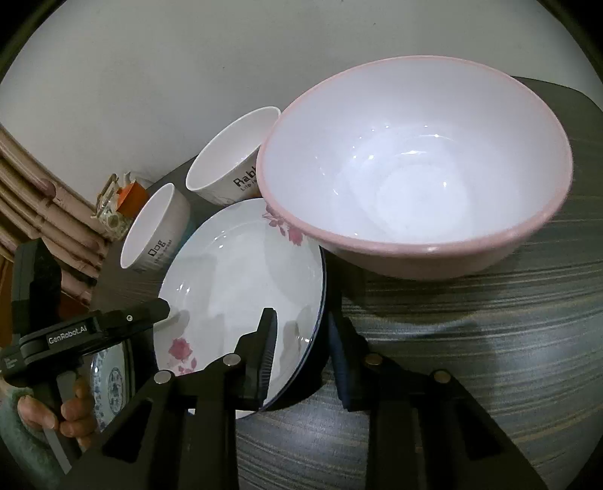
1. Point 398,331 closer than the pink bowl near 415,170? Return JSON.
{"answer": true}
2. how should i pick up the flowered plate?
gently, gripping it by the rim
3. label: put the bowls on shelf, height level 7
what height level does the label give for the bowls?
the label says height level 7.
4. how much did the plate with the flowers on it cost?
can't tell from the photo
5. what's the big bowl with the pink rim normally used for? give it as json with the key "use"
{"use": "holding or serving food"}
